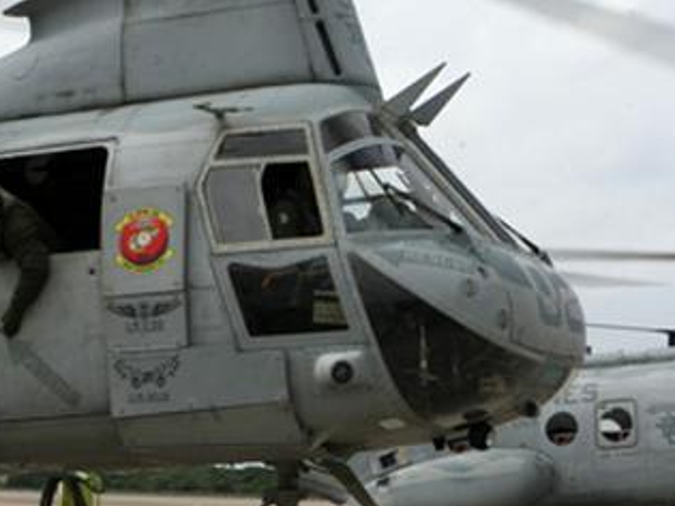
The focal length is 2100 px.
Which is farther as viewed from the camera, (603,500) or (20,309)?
(603,500)

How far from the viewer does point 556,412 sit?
103 ft

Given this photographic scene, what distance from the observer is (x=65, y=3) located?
14.4 m

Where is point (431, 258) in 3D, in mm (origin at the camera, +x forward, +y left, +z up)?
(12665, -565, -32)

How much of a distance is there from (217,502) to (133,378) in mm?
59052

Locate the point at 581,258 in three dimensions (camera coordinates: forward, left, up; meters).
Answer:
(26.20, -3.02, -0.07)

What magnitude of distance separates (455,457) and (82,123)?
1871 centimetres

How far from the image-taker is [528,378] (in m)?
13.0

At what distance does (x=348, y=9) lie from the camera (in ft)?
46.4

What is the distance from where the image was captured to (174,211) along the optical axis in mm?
13121

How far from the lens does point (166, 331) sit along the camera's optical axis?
43.0 feet

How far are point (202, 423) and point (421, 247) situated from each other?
178cm

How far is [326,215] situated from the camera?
12.8m

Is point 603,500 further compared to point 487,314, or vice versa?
point 603,500

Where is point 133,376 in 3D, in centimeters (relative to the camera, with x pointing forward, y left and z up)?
(1319, 128, -78)

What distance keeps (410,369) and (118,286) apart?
199 cm

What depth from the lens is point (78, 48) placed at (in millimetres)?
14194

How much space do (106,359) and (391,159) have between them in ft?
7.23

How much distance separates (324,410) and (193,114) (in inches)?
83.9

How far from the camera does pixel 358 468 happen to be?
33.5m
